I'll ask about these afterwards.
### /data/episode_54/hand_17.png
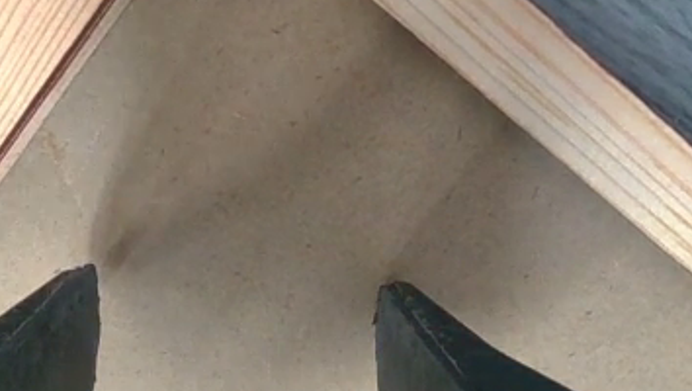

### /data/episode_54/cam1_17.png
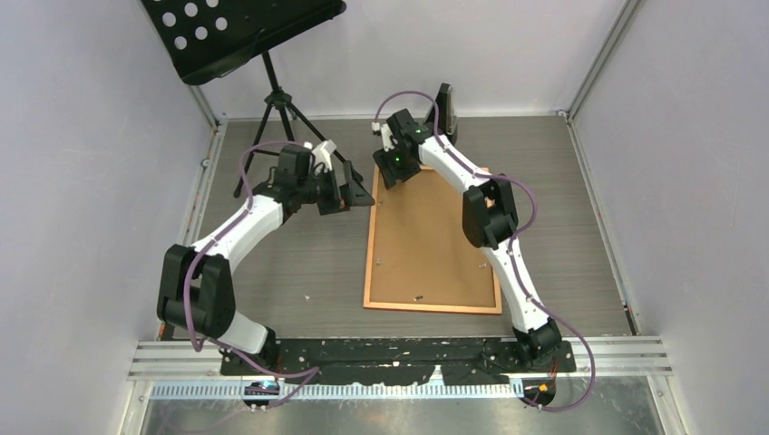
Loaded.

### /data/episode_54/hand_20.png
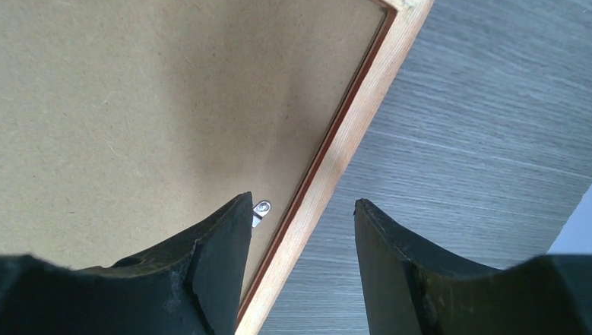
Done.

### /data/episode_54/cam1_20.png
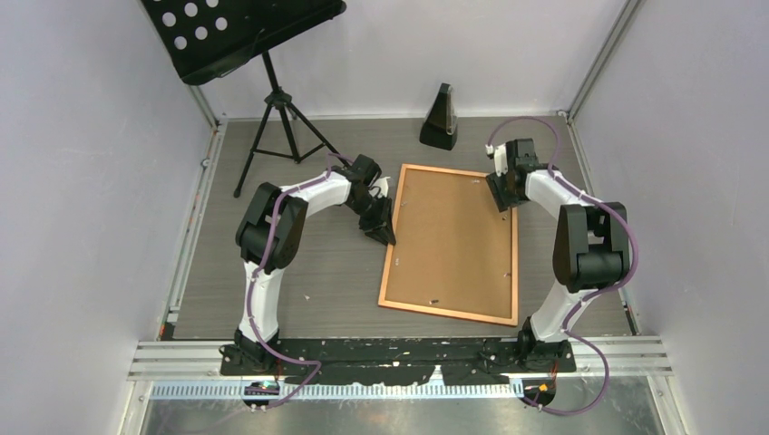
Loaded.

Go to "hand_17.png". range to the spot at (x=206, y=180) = 15.4 cm.
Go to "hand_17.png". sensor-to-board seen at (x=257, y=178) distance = 15.3 cm.
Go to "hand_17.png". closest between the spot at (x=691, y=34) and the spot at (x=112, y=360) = The spot at (x=691, y=34).
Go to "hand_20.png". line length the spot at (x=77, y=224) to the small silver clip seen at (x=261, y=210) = 9.3 cm.
